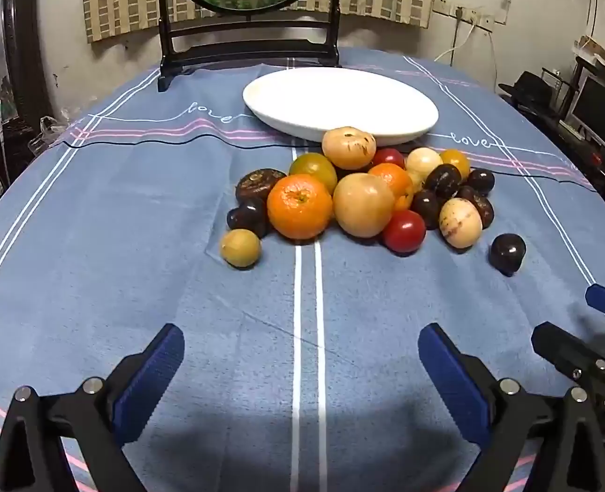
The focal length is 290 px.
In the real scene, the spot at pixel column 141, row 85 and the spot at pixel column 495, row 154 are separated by 631 millimetres, point to point.
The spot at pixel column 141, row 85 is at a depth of 441 millimetres.
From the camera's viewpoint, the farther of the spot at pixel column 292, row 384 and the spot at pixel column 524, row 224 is the spot at pixel column 524, row 224.
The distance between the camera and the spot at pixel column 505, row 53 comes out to 926 millimetres.
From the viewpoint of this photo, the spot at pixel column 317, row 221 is 194 millimetres away.
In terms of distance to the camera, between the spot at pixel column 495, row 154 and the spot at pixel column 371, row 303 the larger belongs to the spot at pixel column 495, row 154.
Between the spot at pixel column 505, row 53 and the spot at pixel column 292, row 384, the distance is 1651 millimetres.
